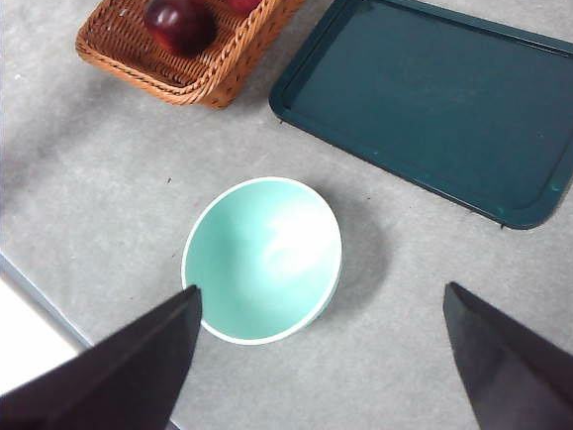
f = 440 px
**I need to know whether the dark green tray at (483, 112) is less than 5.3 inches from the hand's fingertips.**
nope

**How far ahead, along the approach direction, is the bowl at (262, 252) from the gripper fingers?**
8.9 inches

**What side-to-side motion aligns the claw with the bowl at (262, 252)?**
left by 2.0 inches

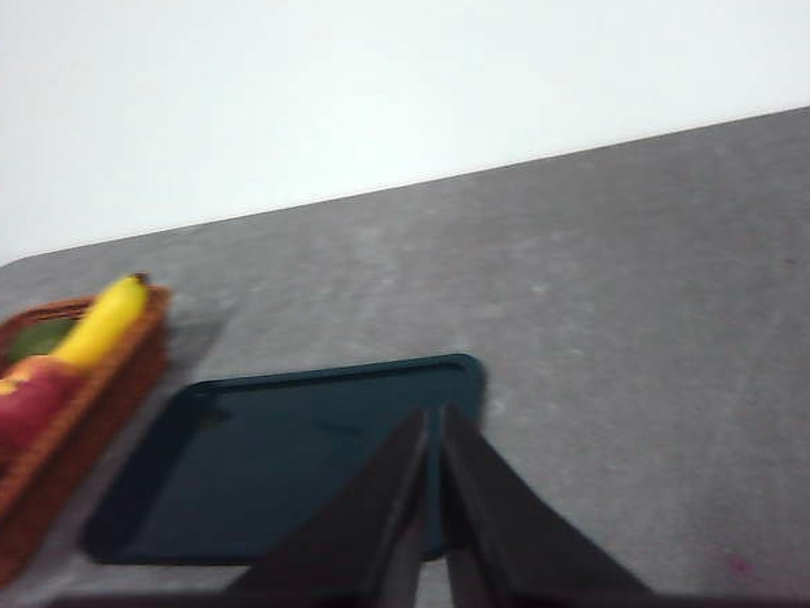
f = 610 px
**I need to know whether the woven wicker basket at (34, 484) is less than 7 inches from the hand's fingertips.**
nope

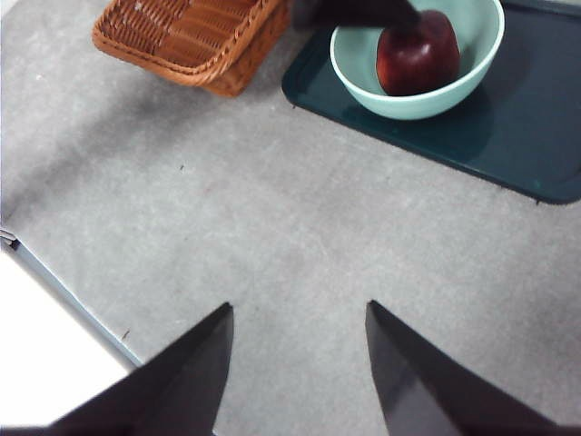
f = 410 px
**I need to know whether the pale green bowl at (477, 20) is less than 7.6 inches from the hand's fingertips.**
nope

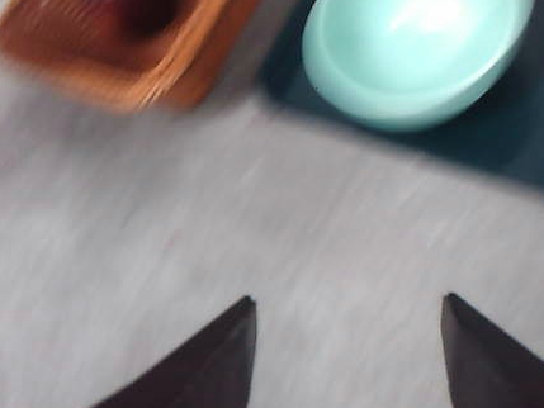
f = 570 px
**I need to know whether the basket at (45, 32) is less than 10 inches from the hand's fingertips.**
nope

